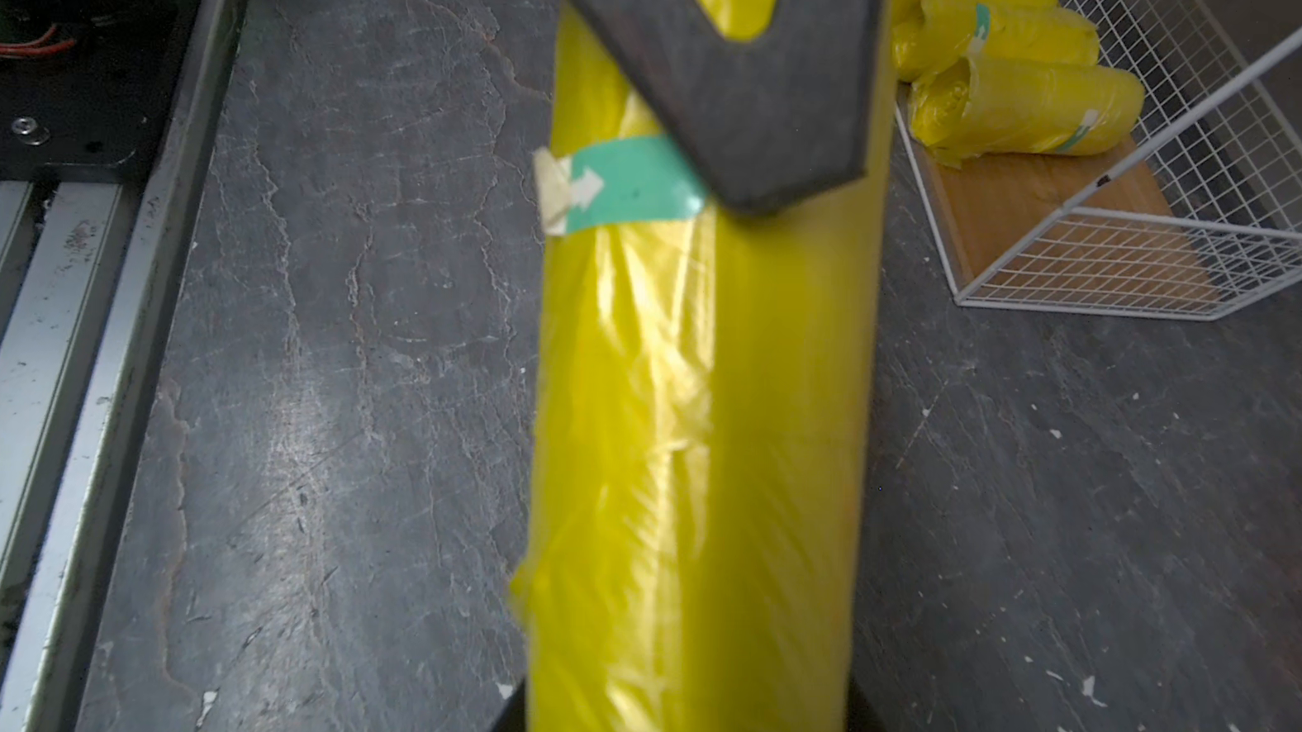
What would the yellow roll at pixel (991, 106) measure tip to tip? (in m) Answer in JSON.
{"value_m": 0.145}

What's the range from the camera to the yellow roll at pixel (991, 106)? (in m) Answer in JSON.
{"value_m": 0.313}

